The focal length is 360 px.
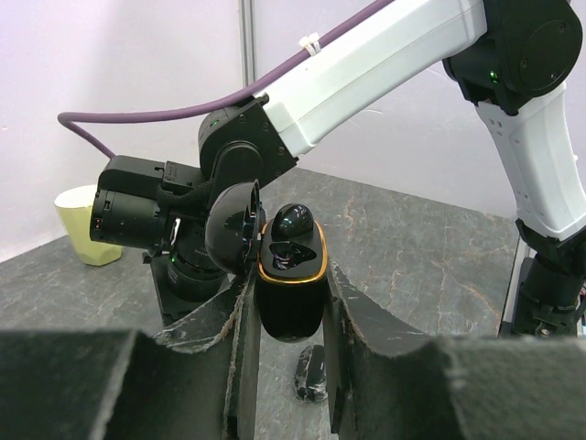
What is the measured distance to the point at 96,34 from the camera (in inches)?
25.23

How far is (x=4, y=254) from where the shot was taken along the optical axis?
60.7 centimetres

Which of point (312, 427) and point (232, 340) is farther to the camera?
point (312, 427)

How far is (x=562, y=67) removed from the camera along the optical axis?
28.2cm

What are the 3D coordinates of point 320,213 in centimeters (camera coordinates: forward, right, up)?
(74.1, 4.7, 1.8)

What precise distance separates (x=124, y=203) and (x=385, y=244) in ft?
1.555

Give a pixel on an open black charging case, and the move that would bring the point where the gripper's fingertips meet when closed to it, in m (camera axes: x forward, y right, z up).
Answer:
(291, 307), offset (-0.037, 0.000, -0.008)

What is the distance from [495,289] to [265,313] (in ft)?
1.718

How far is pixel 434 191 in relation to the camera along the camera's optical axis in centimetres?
83.2

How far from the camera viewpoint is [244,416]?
79 mm

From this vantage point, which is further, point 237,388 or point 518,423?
point 237,388

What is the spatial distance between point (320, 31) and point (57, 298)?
2.478 feet

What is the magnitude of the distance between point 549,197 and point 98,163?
2.454 feet

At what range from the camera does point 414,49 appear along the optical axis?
0.876ft

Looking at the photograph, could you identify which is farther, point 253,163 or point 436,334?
point 436,334

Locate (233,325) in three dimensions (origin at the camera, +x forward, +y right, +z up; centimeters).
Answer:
(8.3, -1.5, -2.4)

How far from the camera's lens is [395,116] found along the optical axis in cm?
81.6

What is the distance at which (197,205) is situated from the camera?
282 mm
